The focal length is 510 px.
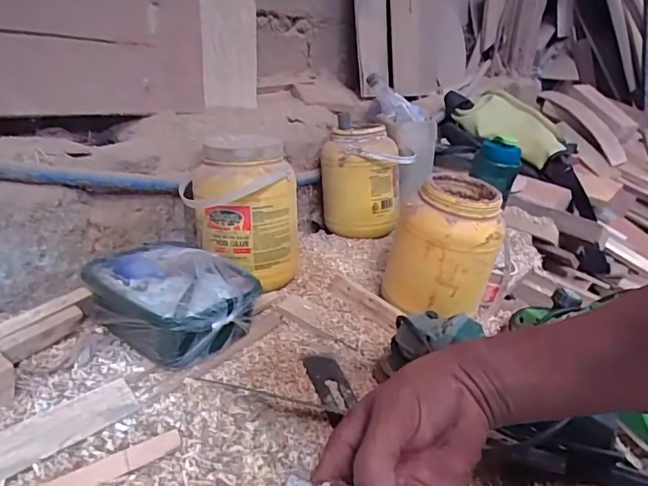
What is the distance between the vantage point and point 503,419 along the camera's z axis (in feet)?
1.184

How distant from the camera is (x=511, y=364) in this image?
14.13 inches

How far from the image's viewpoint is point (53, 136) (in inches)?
29.68

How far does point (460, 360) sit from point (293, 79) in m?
0.968

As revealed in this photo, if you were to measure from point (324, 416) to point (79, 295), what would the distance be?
32.5cm

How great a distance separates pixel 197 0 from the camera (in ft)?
2.759

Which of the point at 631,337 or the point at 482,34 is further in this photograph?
the point at 482,34

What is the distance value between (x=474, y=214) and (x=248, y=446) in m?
0.428

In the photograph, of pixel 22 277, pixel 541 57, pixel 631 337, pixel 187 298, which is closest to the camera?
pixel 631 337

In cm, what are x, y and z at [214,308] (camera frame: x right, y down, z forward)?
(-12.7, 7.7, 59.5)

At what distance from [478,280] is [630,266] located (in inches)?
30.57

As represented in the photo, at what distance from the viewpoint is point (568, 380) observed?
1.144 ft

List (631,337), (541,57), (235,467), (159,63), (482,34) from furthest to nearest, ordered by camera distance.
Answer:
(541,57), (482,34), (159,63), (235,467), (631,337)

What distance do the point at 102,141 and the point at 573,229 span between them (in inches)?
36.51

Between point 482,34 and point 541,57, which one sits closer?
point 482,34

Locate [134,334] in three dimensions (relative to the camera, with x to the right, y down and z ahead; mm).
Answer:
(-222, 107, 599)

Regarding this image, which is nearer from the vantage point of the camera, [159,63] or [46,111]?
[46,111]

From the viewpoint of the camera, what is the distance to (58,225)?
2.256 feet

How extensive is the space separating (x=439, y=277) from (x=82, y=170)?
1.724 ft

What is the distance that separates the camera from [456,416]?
0.350 m

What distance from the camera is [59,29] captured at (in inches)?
29.76

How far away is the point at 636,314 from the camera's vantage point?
1.131ft

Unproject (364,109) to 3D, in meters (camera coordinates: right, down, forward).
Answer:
(0.097, -0.325, 1.236)
